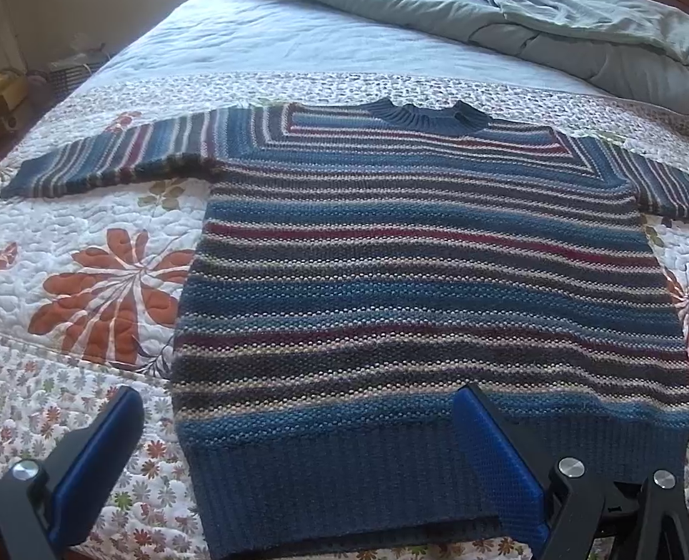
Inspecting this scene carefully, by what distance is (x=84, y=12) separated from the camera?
142.8cm

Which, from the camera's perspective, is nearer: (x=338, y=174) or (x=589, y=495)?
(x=589, y=495)

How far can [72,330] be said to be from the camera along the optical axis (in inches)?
10.90

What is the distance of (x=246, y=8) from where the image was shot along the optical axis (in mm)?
1015

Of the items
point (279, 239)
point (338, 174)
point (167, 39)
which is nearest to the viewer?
point (279, 239)

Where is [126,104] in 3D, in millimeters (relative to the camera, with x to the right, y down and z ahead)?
(-392, -326, 571)

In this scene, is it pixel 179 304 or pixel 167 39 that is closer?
pixel 179 304

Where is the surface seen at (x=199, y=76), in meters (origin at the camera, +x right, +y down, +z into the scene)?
(-0.287, -0.422, 0.669)

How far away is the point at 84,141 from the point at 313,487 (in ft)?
1.91

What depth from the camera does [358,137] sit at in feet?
1.57

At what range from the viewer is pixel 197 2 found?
108.5 cm

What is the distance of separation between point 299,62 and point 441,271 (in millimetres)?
634

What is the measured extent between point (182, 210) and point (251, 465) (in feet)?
0.89

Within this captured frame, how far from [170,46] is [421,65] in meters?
0.65

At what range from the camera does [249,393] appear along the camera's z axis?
25.5 centimetres

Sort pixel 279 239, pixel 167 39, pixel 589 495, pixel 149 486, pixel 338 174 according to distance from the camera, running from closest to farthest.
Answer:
pixel 589 495, pixel 149 486, pixel 279 239, pixel 338 174, pixel 167 39

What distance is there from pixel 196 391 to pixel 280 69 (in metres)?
0.68

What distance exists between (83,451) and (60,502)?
18 millimetres

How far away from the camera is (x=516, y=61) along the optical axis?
77.8 centimetres

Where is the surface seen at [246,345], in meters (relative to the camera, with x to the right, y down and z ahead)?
(-0.072, 0.049, 0.276)

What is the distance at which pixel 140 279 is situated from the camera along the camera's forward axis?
0.31m

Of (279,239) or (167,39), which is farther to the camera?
(167,39)

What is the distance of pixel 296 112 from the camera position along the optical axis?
0.52 metres
